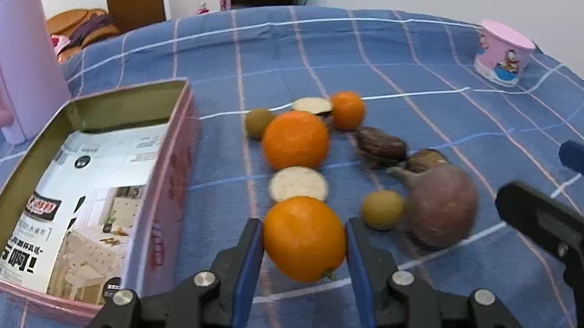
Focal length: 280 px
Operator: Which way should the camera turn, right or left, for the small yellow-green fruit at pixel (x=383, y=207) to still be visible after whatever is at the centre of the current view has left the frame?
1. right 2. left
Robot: 1
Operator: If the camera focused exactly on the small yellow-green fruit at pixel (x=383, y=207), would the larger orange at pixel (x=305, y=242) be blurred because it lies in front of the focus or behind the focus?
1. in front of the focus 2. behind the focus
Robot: 1
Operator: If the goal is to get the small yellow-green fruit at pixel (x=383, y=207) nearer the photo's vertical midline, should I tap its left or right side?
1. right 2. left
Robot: 1
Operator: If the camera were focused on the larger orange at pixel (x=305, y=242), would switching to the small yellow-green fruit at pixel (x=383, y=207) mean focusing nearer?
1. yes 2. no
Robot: 2
